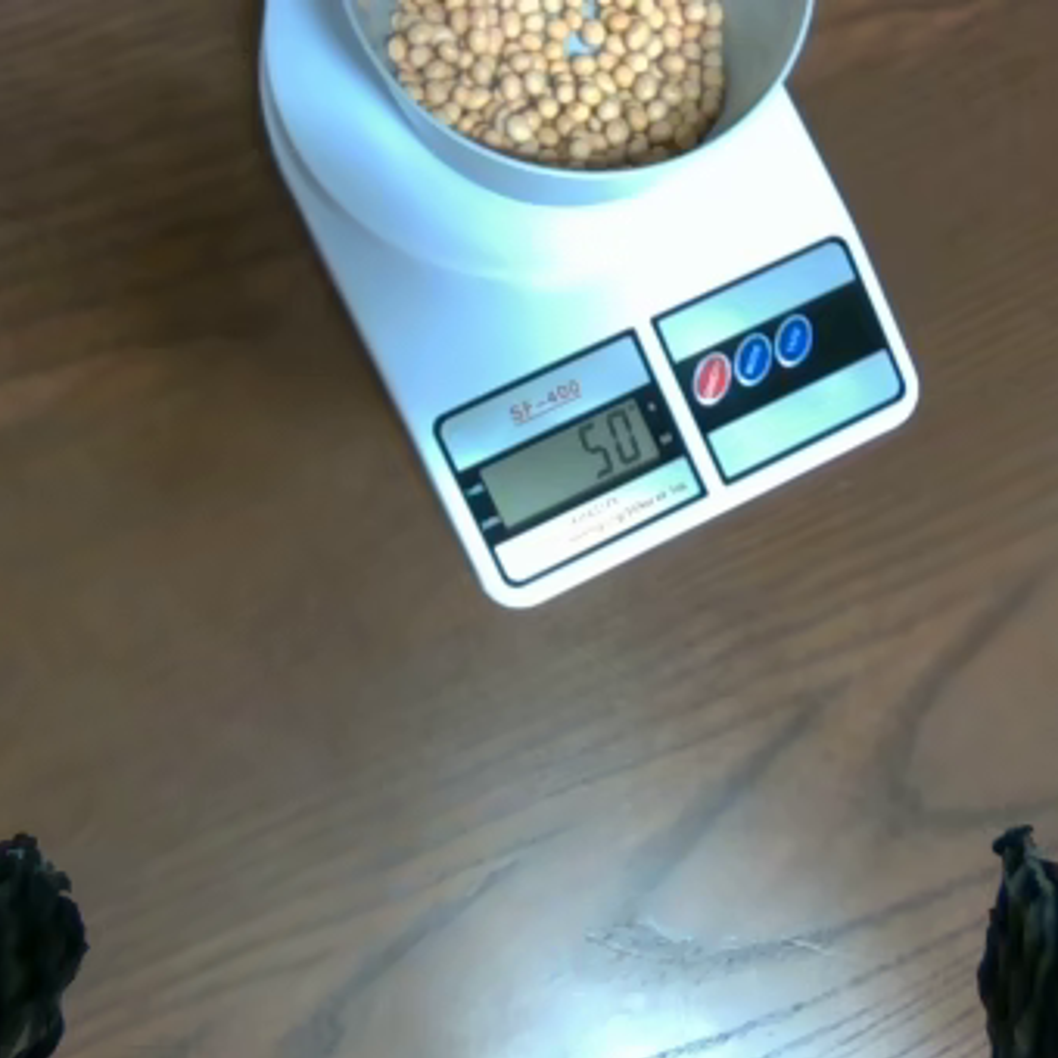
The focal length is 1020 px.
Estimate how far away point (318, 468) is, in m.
0.312
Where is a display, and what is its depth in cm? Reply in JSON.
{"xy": [599, 449], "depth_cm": 30.3}
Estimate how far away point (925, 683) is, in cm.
32.9
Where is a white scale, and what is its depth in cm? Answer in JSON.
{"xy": [639, 346], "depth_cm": 30.4}
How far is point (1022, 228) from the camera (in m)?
0.345
